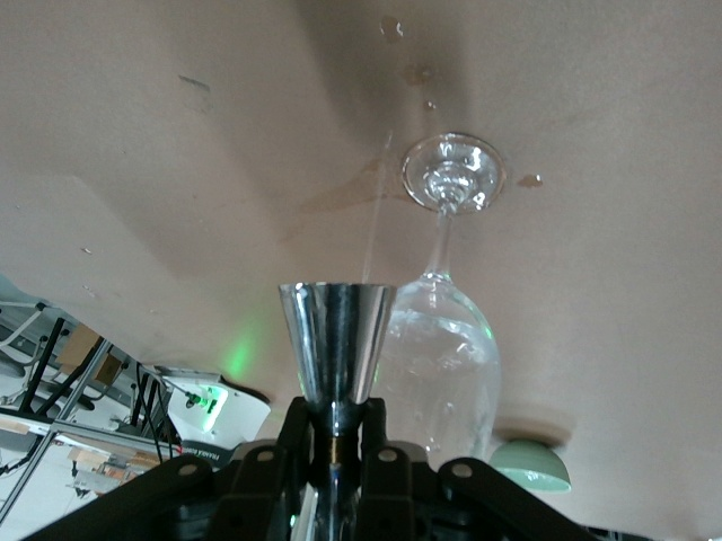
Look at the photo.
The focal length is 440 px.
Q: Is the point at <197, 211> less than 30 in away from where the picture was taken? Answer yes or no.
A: yes
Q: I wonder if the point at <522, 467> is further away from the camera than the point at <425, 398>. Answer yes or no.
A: yes
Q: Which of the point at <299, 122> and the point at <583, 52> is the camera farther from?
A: point at <299, 122>
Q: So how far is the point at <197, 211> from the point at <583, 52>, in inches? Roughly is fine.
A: 13
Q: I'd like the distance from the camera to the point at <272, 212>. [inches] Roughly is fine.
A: 15
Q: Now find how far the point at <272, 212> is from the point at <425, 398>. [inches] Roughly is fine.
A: 9
